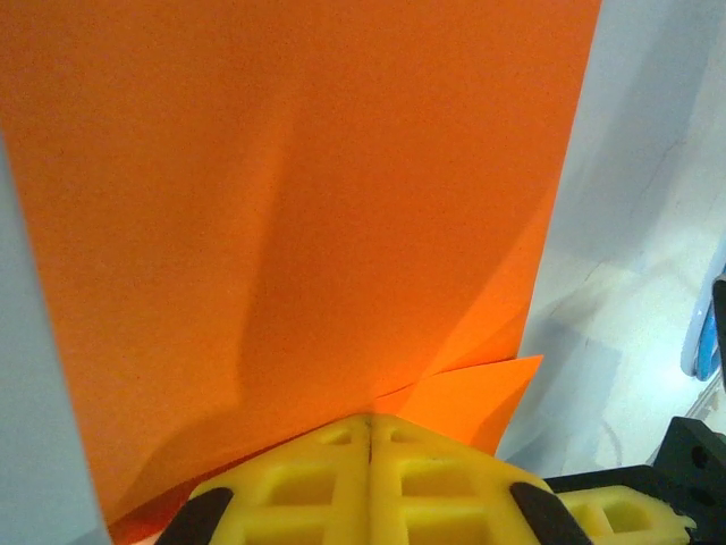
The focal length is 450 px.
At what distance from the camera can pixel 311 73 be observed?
0.199ft

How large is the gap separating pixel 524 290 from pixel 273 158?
8.5 centimetres

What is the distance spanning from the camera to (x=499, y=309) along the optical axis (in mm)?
116

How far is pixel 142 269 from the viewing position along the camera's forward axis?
0.054 metres

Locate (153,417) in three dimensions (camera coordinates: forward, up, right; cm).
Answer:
(6.2, -2.0, -2.9)

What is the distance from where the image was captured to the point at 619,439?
274mm

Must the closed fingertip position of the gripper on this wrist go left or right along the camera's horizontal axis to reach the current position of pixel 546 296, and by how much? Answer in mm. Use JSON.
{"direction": "right", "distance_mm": 53}

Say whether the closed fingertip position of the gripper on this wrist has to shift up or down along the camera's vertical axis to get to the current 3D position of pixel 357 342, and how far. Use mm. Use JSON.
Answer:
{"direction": "up", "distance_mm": 22}

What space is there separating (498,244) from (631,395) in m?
0.210

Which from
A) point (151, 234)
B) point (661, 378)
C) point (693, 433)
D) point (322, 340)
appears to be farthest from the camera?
point (661, 378)

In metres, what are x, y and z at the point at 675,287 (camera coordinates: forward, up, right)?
(0.245, -0.009, 0.173)

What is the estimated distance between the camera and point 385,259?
3.23 inches

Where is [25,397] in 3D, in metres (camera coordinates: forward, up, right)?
(0.050, -0.014, -0.038)

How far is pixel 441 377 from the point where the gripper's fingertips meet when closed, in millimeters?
24

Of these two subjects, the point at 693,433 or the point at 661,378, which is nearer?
the point at 693,433

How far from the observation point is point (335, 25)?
0.061 meters

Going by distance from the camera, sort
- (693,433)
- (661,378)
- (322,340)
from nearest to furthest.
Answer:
(322,340)
(693,433)
(661,378)

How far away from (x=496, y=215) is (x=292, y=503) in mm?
72

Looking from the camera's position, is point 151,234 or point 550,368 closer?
point 151,234

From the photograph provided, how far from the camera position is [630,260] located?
6.97 inches

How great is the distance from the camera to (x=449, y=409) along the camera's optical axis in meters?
0.115

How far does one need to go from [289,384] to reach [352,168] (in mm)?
38

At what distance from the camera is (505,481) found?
0.064m

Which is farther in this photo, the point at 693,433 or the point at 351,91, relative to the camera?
the point at 693,433

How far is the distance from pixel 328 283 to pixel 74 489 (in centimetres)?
4.5

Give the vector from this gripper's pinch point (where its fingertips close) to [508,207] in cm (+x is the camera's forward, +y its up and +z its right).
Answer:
(1.0, 5.0, 3.2)

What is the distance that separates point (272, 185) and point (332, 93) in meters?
0.016
